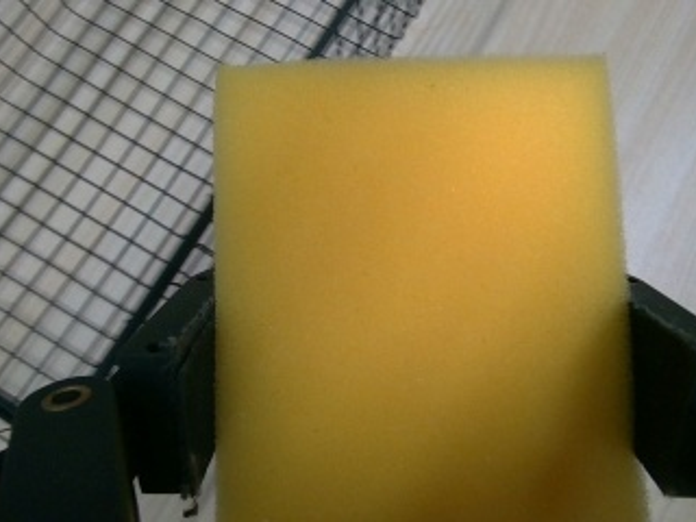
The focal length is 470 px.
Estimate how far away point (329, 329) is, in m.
0.07
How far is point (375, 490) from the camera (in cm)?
7.3
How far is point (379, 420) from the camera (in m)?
0.07
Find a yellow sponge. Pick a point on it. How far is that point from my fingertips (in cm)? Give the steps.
Where the fingertips would meet: at (410, 288), depth: about 11.2 cm
Yellow sponge: at (418, 294), depth: about 7.5 cm
Ahead = object depth - fingertip depth = 7.5 - 11.2 = -3.7 cm
Right of the fingertips: about -0.2 cm
Down from the fingertips: about -0.1 cm
Straight-line distance = sqrt(ahead^2 + right^2 + down^2) = sqrt((-3.7)^2 + (-0.2)^2 + (-0.1)^2) = 3.7 cm
